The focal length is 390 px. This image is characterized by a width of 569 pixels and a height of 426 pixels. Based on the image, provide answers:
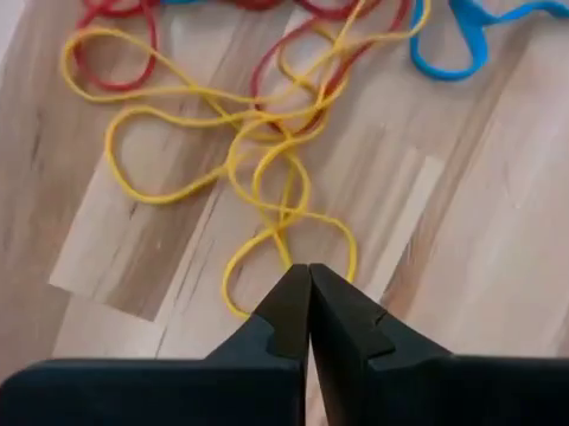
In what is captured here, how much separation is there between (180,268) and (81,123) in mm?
67

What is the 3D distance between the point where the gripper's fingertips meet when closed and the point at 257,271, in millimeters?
55

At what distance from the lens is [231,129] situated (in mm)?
152

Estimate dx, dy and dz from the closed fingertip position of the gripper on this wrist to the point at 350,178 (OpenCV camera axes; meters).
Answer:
(0.020, -0.035, 0.054)

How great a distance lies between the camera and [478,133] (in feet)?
0.562

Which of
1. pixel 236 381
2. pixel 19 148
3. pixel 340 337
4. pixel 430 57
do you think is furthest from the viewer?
pixel 430 57

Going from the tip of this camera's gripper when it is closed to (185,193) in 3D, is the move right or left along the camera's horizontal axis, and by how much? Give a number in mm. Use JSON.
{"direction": "left", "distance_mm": 47}

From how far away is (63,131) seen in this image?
0.142 meters

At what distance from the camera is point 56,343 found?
151 mm

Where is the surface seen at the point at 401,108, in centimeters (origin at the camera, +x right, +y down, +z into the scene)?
(4.9, -4.4, 16.4)

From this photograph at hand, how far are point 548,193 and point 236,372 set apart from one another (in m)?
0.196

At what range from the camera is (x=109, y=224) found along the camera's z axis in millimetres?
149

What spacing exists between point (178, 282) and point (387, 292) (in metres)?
0.091

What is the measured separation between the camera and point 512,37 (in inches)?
6.63

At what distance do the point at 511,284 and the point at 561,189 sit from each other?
5.0 cm

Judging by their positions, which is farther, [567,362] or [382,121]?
[382,121]

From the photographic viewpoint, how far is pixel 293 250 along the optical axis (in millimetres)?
163

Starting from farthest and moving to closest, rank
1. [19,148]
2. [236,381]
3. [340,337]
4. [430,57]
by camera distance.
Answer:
1. [430,57]
2. [19,148]
3. [340,337]
4. [236,381]

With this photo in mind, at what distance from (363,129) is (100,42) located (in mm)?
108

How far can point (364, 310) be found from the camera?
7.6 centimetres

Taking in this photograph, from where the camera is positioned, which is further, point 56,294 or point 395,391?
point 56,294

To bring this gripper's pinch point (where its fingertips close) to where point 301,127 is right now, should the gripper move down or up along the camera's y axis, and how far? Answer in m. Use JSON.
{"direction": "up", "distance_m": 0.055}

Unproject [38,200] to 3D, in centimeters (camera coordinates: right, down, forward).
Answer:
(-9.4, -0.5, 14.3)

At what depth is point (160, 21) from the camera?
0.143 m

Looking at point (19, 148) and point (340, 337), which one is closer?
point (340, 337)

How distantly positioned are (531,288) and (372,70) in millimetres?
129

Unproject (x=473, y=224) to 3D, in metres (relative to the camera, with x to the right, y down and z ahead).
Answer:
(0.086, 0.005, 0.176)
